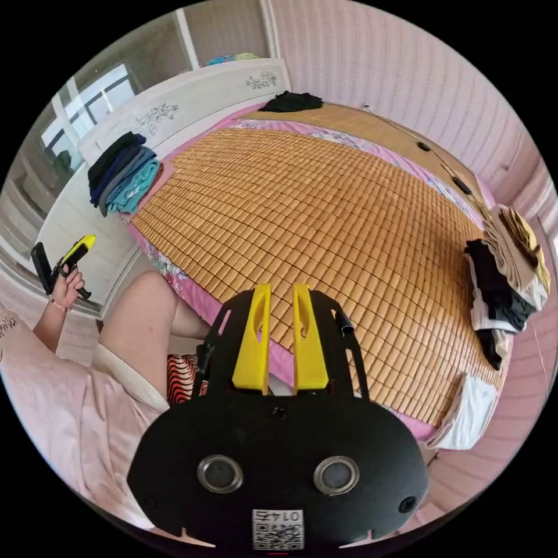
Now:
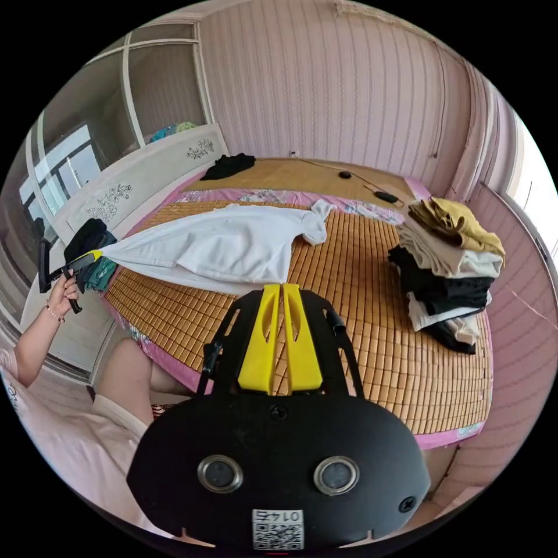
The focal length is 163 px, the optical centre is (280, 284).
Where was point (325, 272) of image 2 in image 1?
[412, 239]
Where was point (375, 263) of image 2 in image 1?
[453, 248]
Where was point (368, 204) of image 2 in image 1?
[446, 186]
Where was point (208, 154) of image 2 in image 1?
[270, 87]
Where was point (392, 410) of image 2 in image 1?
[436, 401]
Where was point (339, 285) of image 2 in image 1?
[423, 258]
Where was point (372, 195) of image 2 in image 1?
[450, 178]
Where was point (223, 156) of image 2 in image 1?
[286, 92]
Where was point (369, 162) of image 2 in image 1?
[444, 144]
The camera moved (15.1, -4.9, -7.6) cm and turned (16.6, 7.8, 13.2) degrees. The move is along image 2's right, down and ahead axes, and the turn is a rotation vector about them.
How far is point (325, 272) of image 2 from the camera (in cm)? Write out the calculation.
Match in image 1: (412, 239)
Lens distortion: too large to triangulate
Depth ≈ 53.0 cm
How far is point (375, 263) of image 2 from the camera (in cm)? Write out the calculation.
Match in image 1: (453, 248)
Lens distortion: too large to triangulate
Depth ≈ 53.8 cm
